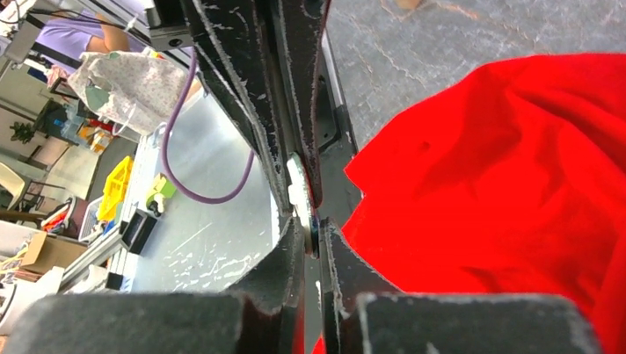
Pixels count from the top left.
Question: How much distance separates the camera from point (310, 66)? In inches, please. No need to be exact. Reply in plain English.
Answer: 5 in or so.

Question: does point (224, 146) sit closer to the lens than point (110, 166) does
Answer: Yes

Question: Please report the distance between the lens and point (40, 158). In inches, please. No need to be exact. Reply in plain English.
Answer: Roughly 177 in.

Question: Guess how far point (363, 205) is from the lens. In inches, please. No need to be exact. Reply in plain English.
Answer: It's 14 in away.

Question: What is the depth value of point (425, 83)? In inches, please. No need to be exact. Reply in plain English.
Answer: Depth: 15 in.

